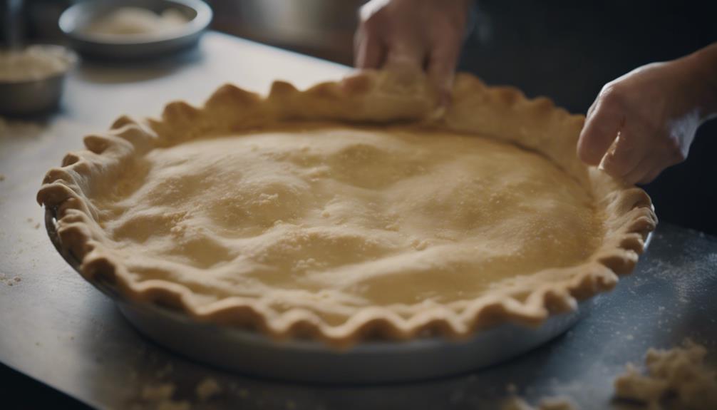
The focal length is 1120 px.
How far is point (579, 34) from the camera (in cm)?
81.7
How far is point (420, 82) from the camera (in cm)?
74.2
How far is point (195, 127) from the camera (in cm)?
72.0
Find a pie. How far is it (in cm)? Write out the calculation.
Position in the image: (351, 209)
Edge pixels: (37, 195), (652, 217)
Size in pixels = sqrt((652 - 37)^2 + (217 - 195)^2) = 615 px
Real size: about 33.5 cm
Depth = focal length * real size / size in pixels = 1120 * 33.5 / 615 = 61.0 cm
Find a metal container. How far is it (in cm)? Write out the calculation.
Position in the image: (325, 355)
Edge pixels: (63, 256), (587, 311)
Size in pixels = sqrt((587 - 63)^2 + (311 - 256)^2) = 527 px
Real size: about 24.7 cm
Depth = focal length * real size / size in pixels = 1120 * 24.7 / 527 = 52.5 cm
